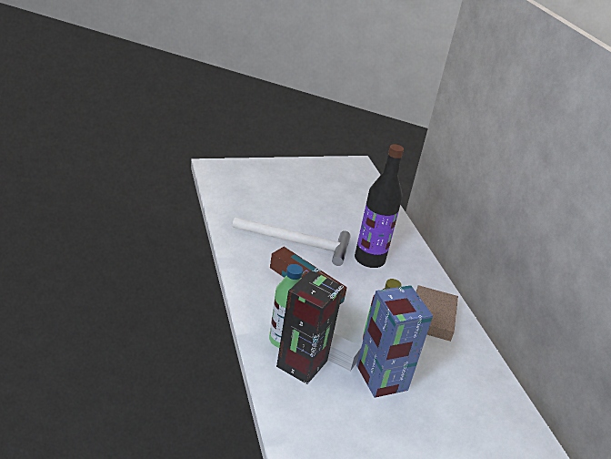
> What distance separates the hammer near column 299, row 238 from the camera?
1.6 m
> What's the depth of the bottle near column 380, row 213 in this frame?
1.5 m
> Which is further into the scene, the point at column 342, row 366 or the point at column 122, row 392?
the point at column 122, row 392
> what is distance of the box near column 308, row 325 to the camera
1.2 m
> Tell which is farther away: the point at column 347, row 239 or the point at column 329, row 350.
the point at column 347, row 239
